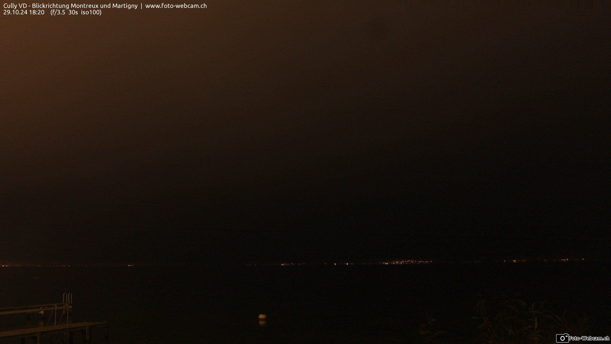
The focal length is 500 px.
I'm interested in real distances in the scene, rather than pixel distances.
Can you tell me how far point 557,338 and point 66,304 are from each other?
17.9m

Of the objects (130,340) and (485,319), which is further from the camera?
(130,340)

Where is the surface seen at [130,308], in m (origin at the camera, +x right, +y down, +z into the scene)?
(-16.55, 12.91, 47.50)

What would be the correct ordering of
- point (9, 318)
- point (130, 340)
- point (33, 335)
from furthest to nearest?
1. point (9, 318)
2. point (130, 340)
3. point (33, 335)

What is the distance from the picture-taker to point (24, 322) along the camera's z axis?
3675cm

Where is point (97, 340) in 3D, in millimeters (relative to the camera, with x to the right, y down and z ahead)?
(-11116, 9038, 26922)

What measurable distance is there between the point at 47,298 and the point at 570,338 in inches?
2457

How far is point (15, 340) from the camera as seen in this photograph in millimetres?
23500

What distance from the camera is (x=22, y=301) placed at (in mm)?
53406

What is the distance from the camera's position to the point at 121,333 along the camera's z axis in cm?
3142

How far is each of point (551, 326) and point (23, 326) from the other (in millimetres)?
19021

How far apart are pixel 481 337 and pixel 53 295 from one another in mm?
67752

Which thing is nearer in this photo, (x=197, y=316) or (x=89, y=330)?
(x=89, y=330)

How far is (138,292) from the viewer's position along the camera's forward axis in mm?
70812

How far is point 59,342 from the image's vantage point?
68.2ft

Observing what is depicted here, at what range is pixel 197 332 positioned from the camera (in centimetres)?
3262

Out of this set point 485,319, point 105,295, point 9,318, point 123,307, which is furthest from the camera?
point 105,295

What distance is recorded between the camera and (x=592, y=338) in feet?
29.7

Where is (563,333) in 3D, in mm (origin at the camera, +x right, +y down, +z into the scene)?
(4367, 2729, 8516)

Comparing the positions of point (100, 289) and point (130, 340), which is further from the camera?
point (100, 289)

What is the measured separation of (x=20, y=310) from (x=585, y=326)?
63.3 feet

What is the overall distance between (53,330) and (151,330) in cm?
1545

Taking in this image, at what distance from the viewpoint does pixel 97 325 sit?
69.5 ft
